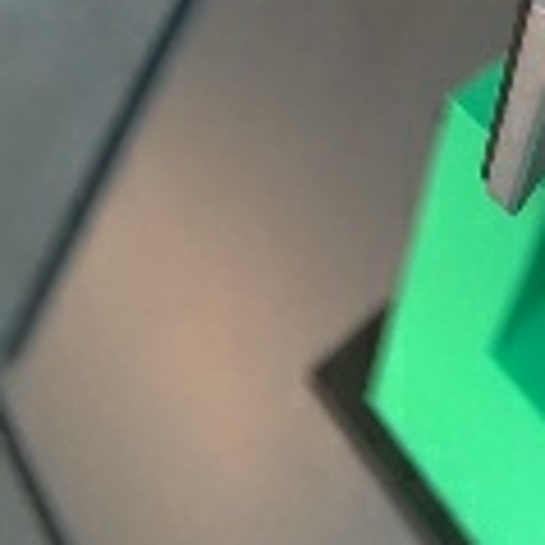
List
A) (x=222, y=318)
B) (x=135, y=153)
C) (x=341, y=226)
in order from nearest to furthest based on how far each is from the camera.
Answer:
(x=341, y=226) → (x=222, y=318) → (x=135, y=153)

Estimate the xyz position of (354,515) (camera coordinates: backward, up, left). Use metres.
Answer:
(-0.276, -0.067, -0.031)

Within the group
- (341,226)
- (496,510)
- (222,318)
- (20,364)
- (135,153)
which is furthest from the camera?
(20,364)

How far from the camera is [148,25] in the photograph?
0.329 m

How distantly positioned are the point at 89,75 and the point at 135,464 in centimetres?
13.5

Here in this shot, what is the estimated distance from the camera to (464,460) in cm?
21.1

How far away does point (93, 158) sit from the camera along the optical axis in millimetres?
349

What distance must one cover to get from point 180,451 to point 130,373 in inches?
1.53

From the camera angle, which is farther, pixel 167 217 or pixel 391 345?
pixel 167 217

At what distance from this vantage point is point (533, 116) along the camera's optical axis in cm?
11.7

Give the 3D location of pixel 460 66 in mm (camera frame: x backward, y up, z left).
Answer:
(-260, 58, -71)

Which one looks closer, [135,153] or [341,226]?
[341,226]

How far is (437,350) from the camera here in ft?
0.666

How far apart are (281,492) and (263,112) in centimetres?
11.8

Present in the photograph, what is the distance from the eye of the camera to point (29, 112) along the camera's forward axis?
0.339 meters

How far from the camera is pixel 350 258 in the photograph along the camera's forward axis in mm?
281

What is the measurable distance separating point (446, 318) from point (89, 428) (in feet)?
0.689

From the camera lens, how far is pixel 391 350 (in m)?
0.221

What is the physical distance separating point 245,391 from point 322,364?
0.214ft

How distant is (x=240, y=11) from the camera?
316 millimetres

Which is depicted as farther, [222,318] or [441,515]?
[222,318]

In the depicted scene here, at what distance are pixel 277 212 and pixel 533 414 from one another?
143mm

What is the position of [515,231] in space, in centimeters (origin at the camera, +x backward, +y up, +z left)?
(-16.3, 0.7, -5.6)
